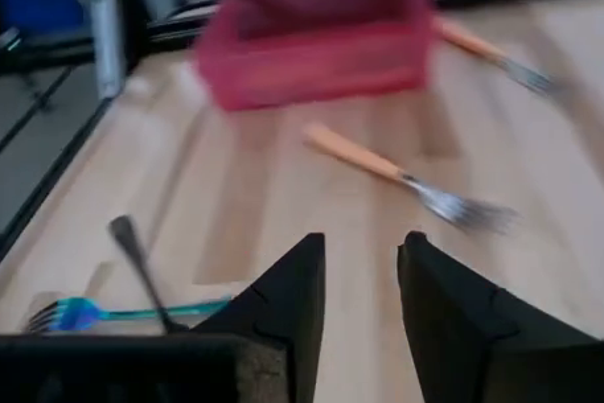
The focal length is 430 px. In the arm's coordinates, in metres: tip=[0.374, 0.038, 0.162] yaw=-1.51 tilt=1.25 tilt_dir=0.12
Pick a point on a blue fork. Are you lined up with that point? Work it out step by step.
Blue fork: pixel (73, 313)
Spot straight below the gripper: below the picture
Gap right in the picture ~ -0.208 m
Gap up in the picture ~ 0.095 m
Picture right, in the arm's axes = (cos(yaw), sin(yaw)) = (cos(-1.51), sin(-1.51)) = (0.061, -0.998)
Picture up, in the arm's axes = (-sin(yaw), cos(yaw)) = (0.998, 0.061)
Move = gap right * picture right + gap up * picture up = -0.208 * (0.061, -0.998) + 0.095 * (0.998, 0.061) = (0.082, 0.213) m
New position = tip + move = (0.374, 0.038) + (0.082, 0.213) = (0.456, 0.251) m
Distance to move = sqrt(0.082**2 + 0.213**2) = 0.228 m
Lined up (within 0.02 m)? 0.228 >= 0.02, so no
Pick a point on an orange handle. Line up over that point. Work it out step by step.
Orange handle: pixel (320, 136)
Spot straight below the gripper: below the picture
Gap right in the picture ~ -0.036 m
Gap up in the picture ~ 0.269 m
Picture right, in the arm's axes = (cos(yaw), sin(yaw)) = (cos(-1.51), sin(-1.51)) = (0.061, -0.998)
Picture up, in the arm's axes = (-sin(yaw), cos(yaw)) = (0.998, 0.061)
Move = gap right * picture right + gap up * picture up = -0.036 * (0.061, -0.998) + 0.269 * (0.998, 0.061) = (0.266, 0.052) m
New position = tip + move = (0.374, 0.038) + (0.266, 0.052) = (0.640, 0.090) m
Distance to move = sqrt(0.266**2 + 0.052**2) = 0.271 m
Lined up before the move (within 0.02 m)? 0.271 >= 0.02, so no
